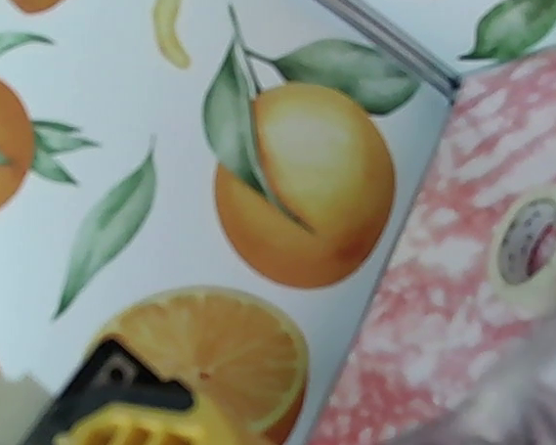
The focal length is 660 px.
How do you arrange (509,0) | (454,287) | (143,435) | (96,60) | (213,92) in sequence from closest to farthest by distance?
(143,435)
(454,287)
(509,0)
(96,60)
(213,92)

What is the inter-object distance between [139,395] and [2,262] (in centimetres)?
65.9

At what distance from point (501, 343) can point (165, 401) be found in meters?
0.499

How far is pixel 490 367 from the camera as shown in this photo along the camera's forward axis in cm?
57.3

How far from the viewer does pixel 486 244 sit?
0.670 meters

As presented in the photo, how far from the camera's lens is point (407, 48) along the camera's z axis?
92.4cm

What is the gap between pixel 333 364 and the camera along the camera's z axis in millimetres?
890

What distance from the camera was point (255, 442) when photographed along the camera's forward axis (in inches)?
4.86

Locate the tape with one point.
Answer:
[544,244]

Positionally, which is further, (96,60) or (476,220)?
(96,60)

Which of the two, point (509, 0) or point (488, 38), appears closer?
point (509, 0)

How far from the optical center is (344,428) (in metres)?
0.723

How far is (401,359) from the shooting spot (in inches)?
27.55

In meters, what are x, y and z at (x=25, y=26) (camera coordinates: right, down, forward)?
(-0.317, -0.242, 0.745)

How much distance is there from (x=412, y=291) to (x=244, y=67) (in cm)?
36.6

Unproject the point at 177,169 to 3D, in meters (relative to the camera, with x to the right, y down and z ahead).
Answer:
(-0.127, -0.066, 0.818)

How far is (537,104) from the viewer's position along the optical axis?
2.310 ft
